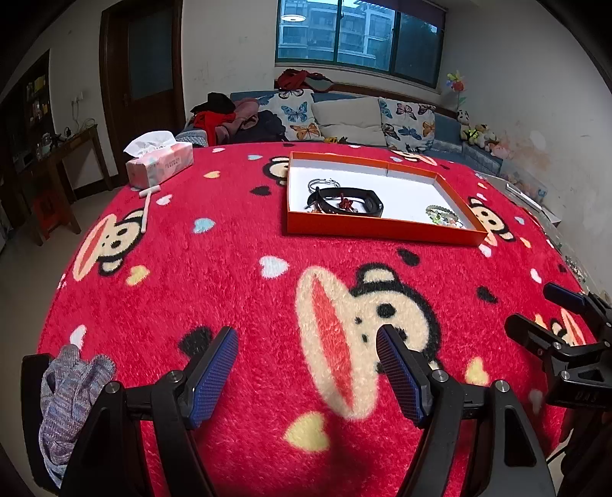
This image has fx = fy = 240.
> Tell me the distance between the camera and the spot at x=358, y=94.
Roughly 5.4 feet.
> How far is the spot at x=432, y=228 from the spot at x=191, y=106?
approx 7.0 feet
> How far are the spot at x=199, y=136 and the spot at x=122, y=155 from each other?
They're about 4.7 feet apart.
